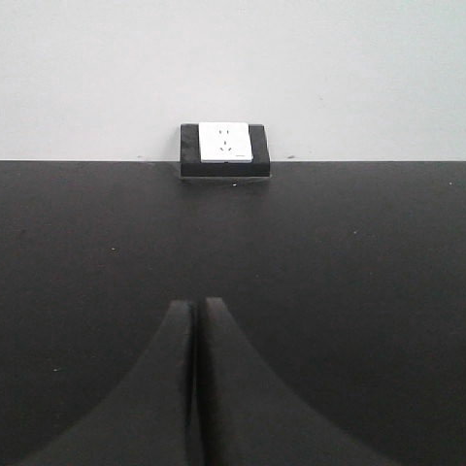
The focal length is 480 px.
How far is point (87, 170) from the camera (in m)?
0.786
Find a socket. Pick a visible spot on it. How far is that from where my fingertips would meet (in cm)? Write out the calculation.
Where the fingertips would meet: at (195, 331), depth ≈ 12.0 cm
Socket: at (224, 141), depth ≈ 78.4 cm
Forward = object depth - fingertip depth = 78.4 - 12.0 = 66.4 cm
Right of the fingertips ≈ 4.9 cm
Down from the fingertips ≈ -14.5 cm
Straight-line distance = sqrt(forward^2 + right^2 + down^2) = sqrt(66.4^2 + 4.9^2 + (-14.5)^2) = 68.1 cm
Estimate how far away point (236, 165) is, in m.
0.763
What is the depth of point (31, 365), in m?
0.355
